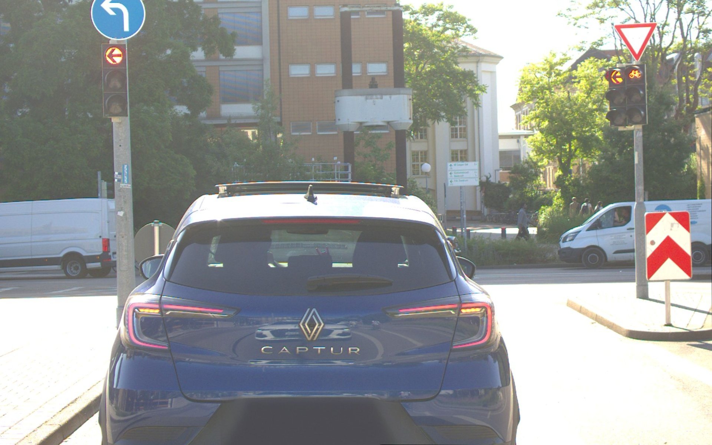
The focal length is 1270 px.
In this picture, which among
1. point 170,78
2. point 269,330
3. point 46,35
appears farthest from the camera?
point 170,78

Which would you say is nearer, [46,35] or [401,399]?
[401,399]

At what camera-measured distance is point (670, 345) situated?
13.5 metres

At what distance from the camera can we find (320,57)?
262ft

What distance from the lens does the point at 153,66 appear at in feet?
178

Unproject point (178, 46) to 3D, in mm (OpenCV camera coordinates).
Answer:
(-7791, -7556, 56366)

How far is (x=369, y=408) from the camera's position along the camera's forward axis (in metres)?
4.99

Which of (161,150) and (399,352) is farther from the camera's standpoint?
(161,150)

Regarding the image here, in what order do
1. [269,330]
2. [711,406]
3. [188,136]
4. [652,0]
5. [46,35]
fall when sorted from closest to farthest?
[269,330] → [711,406] → [46,35] → [188,136] → [652,0]

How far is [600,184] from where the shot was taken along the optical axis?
7382 cm

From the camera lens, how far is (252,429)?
16.2 feet

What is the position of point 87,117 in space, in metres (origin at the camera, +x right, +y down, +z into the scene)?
(-11.05, -4.15, 52.82)

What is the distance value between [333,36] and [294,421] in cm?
7577

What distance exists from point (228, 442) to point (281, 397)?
0.28m

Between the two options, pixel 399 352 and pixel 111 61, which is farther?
pixel 111 61

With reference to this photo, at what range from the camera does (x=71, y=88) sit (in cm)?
5367

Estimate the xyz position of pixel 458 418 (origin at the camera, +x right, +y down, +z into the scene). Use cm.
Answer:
(41, 78, 501)

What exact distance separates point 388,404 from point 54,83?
47.8 m

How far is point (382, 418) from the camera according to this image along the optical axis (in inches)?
195

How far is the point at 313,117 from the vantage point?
79.8m

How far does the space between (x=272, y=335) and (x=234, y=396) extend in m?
0.28

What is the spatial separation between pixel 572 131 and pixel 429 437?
73.5 meters

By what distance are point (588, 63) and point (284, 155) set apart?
42593 millimetres
